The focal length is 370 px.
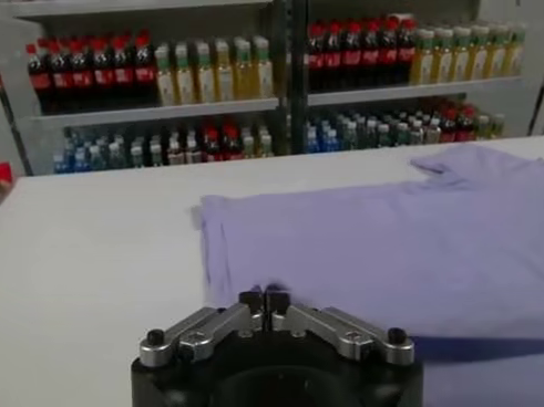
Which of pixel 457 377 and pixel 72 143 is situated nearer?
pixel 457 377

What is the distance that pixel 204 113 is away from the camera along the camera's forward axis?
1.312 m

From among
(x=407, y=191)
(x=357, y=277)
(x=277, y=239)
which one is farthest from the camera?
(x=407, y=191)

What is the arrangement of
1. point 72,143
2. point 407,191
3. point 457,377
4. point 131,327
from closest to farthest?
point 457,377 < point 131,327 < point 407,191 < point 72,143

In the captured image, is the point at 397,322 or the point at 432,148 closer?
the point at 397,322

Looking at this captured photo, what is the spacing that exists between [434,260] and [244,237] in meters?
0.200

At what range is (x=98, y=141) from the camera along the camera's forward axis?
1.371m

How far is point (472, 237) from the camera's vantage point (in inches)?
16.36

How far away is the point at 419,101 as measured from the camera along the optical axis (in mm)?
1710

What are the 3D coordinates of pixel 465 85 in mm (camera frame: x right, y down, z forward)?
(746, -455, 1479)

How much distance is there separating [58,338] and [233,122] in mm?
1332

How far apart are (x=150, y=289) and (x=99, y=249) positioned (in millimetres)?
102

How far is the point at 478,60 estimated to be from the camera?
1.474 meters

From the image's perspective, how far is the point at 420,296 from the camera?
33.1 centimetres

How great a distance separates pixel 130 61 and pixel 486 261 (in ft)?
4.048

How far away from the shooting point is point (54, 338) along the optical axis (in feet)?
0.951

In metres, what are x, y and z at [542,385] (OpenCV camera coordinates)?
(0.180, 0.122, 0.256)

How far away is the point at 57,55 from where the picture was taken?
1.179 metres

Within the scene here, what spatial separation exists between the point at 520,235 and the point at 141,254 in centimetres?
41.6

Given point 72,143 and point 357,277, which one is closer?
point 357,277

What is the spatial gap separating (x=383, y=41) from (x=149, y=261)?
51.87 inches

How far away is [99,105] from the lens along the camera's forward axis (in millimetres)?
1263

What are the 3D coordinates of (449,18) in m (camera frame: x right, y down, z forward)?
(0.798, -0.839, 1.728)
